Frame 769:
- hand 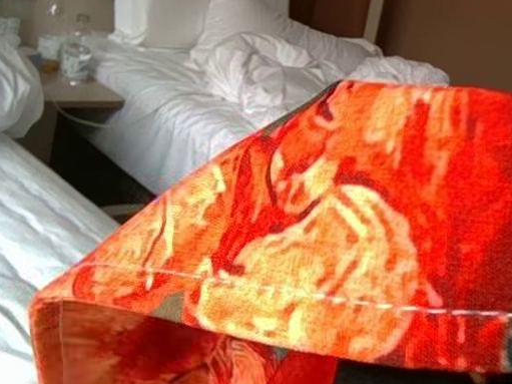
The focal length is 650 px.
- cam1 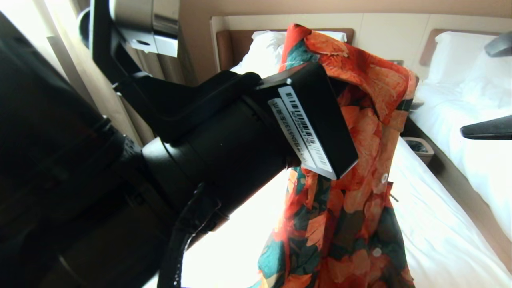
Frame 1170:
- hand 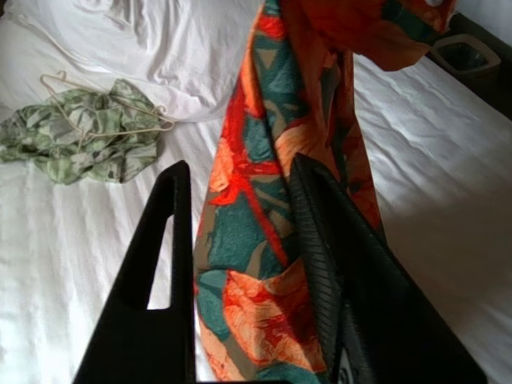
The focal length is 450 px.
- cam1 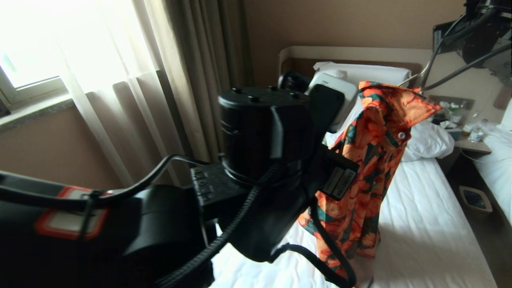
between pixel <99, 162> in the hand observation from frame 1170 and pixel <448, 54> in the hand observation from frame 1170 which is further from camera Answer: Pixel <448, 54> in the hand observation from frame 1170
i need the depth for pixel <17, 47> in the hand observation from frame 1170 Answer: 1.11 metres
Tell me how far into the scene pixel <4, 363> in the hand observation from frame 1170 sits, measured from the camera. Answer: 0.72 metres
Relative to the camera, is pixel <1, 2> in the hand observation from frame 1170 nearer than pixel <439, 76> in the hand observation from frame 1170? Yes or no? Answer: No
